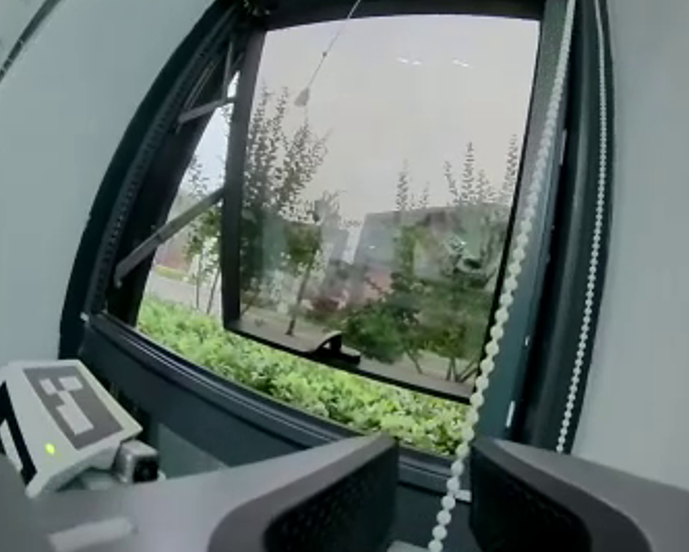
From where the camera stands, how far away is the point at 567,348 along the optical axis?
0.195 metres

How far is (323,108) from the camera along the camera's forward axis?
0.631m

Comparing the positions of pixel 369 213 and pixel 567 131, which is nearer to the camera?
pixel 567 131

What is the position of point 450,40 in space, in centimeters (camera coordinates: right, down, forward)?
(16.7, -44.5, 48.6)

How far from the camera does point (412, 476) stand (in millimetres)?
261

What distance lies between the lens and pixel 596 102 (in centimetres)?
22.3

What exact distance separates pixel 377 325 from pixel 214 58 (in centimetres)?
68.3

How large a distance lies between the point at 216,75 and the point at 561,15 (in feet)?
2.255

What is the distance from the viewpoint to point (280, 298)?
0.753 meters

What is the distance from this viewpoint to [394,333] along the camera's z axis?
62.9 cm

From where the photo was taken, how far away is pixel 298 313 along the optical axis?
73.4 cm

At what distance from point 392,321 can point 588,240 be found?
1.486 ft

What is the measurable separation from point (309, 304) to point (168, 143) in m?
0.449

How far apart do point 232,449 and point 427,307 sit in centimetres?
40.4

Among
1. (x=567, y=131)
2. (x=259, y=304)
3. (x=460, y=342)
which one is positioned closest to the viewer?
(x=567, y=131)

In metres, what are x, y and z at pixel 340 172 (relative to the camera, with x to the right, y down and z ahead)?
(-0.013, -0.208, 0.632)

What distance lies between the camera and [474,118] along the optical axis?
1.606 feet

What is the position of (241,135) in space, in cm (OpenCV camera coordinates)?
(-25.2, -32.4, 72.8)

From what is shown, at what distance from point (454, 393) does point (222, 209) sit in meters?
0.673

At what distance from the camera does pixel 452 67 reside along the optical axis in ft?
1.620

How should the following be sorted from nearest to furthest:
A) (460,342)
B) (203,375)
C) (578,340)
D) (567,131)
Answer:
(578,340) → (567,131) → (203,375) → (460,342)

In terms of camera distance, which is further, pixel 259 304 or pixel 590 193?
pixel 259 304

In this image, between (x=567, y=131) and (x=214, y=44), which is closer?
(x=567, y=131)
